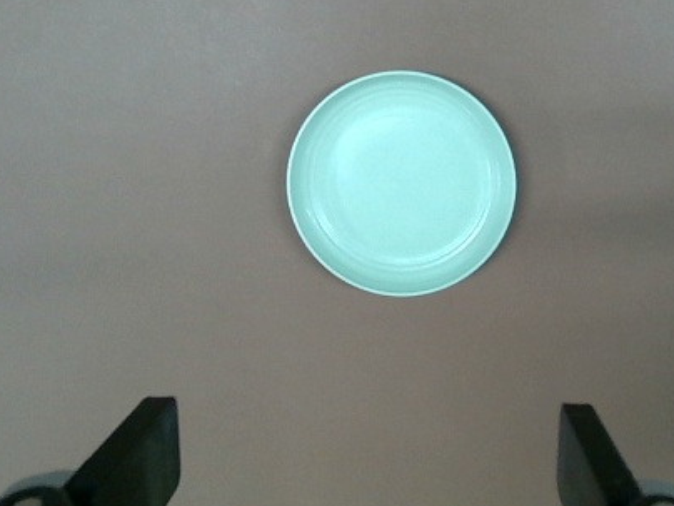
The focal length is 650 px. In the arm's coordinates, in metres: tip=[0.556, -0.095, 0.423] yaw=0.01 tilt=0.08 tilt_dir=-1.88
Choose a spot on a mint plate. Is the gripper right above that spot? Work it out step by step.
Mint plate: at (401, 186)
Spot straight below the gripper: (410, 183)
Gap right in the picture: about -0.009 m
Gap up in the picture: about -0.002 m
Picture right, in the arm's axes = (cos(yaw), sin(yaw)) = (cos(0.01), sin(0.01)) = (1.000, 0.010)
Picture up, in the arm's axes = (-sin(yaw), cos(yaw)) = (-0.010, 1.000)
Move = gap right * picture right + gap up * picture up = -0.009 * (1.000, 0.010) + (-0.002) * (-0.010, 1.000) = (-0.009, -0.002) m
Target = tip + move = (0.556, -0.095) + (-0.009, -0.002) = (0.547, -0.097) m
Distance to move = sqrt((-0.009)^2 + (-0.002)^2) = 0.009 m
Lined up (within 0.02 m)? 0.009 < 0.02, so yes
